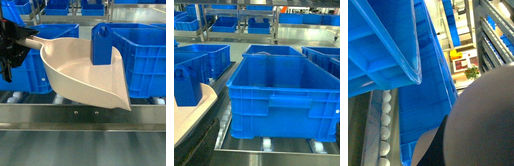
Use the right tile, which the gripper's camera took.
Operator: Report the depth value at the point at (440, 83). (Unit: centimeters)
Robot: The camera is 42.4 cm from the point at (440, 83).
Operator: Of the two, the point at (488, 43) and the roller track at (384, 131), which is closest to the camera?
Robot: The closer one is the roller track at (384, 131).
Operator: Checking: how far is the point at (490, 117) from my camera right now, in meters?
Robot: The point at (490, 117) sits about 0.057 m away.
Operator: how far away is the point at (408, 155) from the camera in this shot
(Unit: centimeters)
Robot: It's about 32.7 cm away.
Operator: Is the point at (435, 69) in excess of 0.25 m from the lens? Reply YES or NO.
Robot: YES
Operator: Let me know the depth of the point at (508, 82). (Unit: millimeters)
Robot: Estimated at 62 mm.
